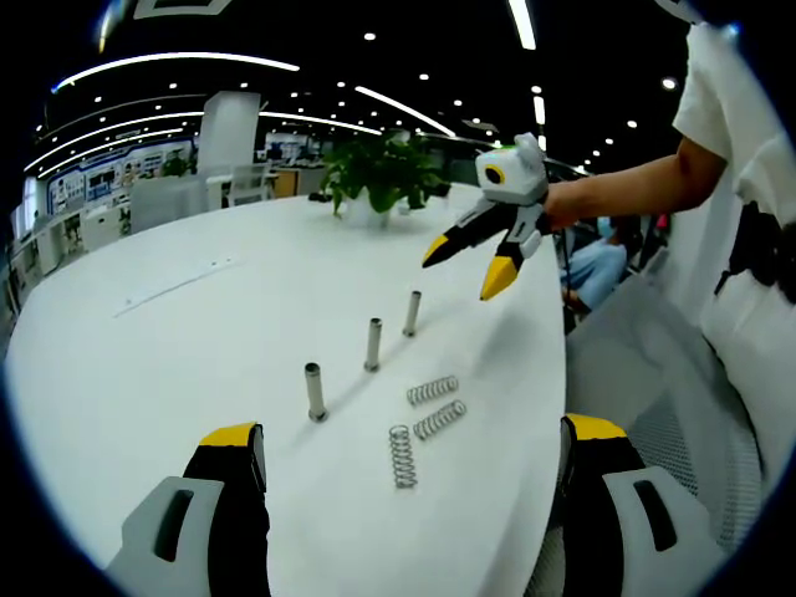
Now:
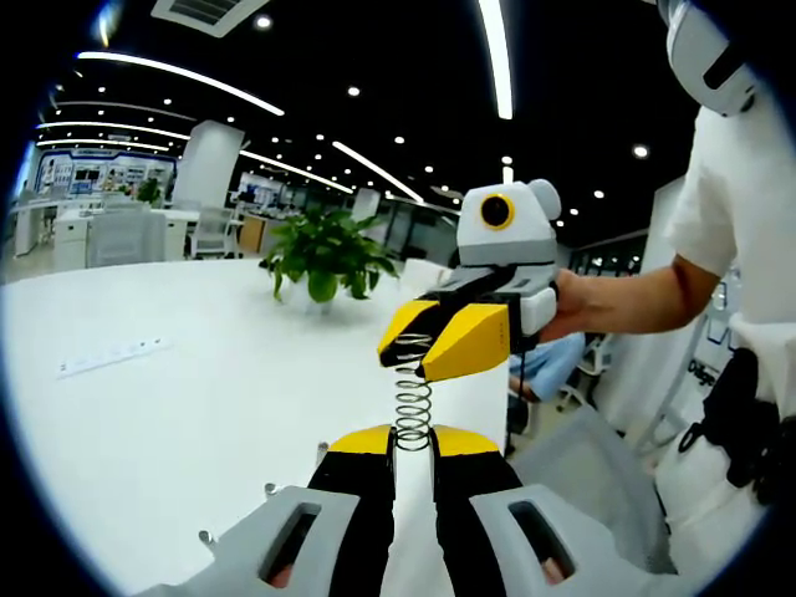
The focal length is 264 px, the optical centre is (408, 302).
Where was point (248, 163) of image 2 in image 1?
[269, 123]
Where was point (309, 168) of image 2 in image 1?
[333, 116]
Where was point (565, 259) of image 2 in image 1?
hidden
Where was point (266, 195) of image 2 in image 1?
[293, 150]
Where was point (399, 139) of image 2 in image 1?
[424, 76]
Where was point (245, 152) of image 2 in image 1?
[265, 112]
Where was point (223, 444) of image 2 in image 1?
[311, 318]
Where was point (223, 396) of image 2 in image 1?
[304, 285]
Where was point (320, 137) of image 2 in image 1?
[341, 84]
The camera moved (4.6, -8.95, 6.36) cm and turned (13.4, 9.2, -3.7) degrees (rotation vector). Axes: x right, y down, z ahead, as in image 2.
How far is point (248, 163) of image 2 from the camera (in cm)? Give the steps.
Match in image 1: (269, 123)
Lens distortion: too large to triangulate
Depth ~ 462.8 cm
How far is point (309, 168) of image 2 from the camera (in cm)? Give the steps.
Match in image 1: (333, 116)
Lens distortion: too large to triangulate
Depth ~ 543.9 cm
